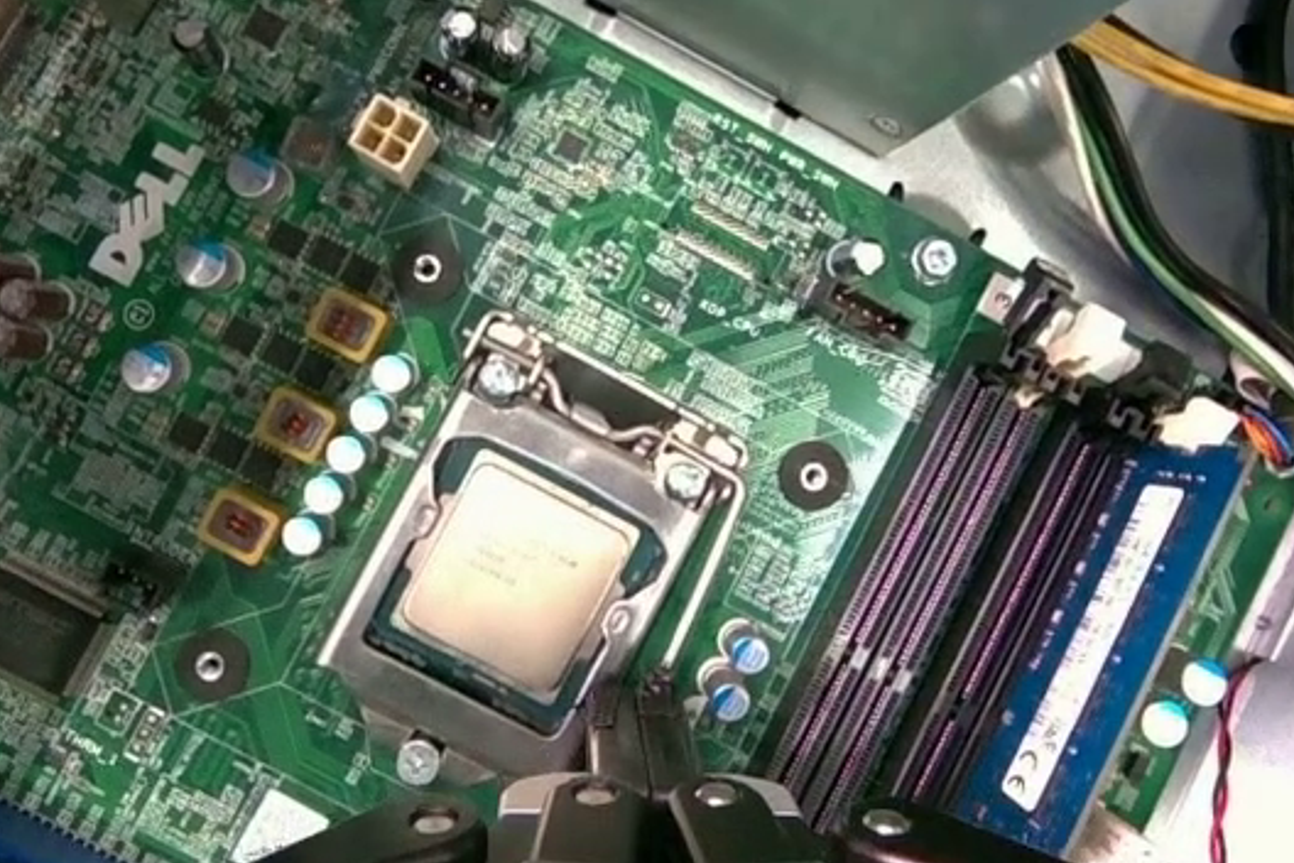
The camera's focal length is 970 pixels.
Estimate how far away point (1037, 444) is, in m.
0.167
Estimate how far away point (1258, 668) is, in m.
0.181
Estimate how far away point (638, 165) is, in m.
0.169
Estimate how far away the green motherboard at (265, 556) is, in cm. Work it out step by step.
Actual size: about 15.9 cm
Endpoints: (107, 850), (556, 17)
Size in the image = sqrt((556 - 107)^2 + (850 - 17)^2) = 946 px
Distance from the camera = focal length * actual size / size in the image = 970 * 15.9 / 946 = 16.3 cm
